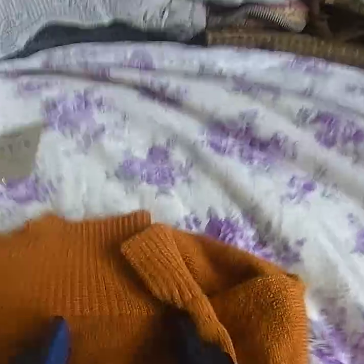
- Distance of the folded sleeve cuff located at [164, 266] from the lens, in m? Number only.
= 0.123
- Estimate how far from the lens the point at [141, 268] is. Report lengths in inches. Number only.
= 4.9
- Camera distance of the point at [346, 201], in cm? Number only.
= 19.3
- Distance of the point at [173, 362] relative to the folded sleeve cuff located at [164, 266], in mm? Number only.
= 38
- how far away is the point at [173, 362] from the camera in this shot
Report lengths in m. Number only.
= 0.100
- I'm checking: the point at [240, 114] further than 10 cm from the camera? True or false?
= True
